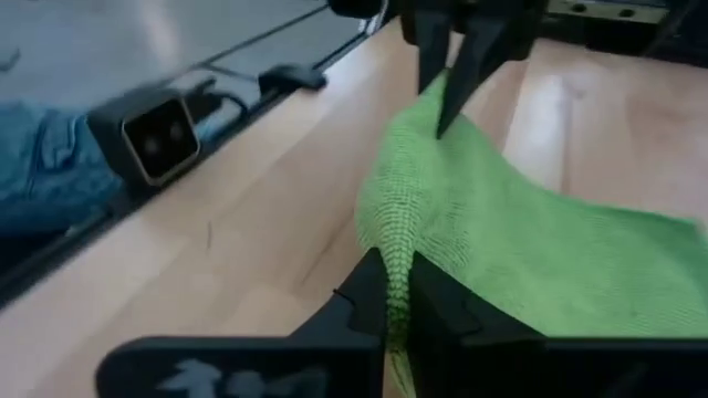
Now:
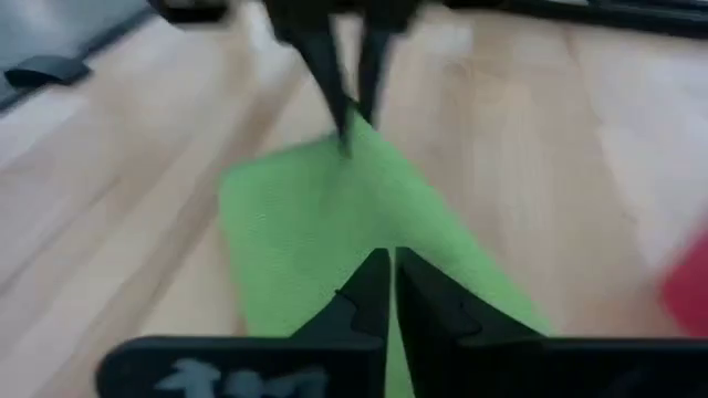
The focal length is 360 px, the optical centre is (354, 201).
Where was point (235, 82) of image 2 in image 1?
hidden
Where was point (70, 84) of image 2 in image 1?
[316, 89]
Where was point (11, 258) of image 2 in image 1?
[323, 225]
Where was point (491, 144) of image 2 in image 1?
out of view
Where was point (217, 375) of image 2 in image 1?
on the gripper
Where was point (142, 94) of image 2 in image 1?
[376, 104]
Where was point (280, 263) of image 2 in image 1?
[568, 268]
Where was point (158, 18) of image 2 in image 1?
[364, 42]
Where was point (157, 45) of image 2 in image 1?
[372, 65]
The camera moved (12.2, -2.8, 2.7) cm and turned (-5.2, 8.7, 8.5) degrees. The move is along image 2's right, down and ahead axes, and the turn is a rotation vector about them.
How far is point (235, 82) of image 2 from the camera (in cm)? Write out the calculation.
In image 1: hidden, so can't triangulate
Depth ≈ 29.2 cm
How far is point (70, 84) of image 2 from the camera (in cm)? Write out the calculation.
In image 1: (316, 89)
Lens distortion: small
With the camera's turn undone = (316, 89) rotated by (5.2, -8.7, -8.5) degrees = (237, 59)
Parallax in x = 237 − 70 = 167 px
Pixels from centre = 237 − 354 = -117 px
Depth = (focal length × move right − pixels from centre × move ahead) / parallax = (360 × 12.2 − (-117) × 2.7) / 167 = (4392 − (-315.9)) / 167 = 4707.9 / 167 = 28.2 cm
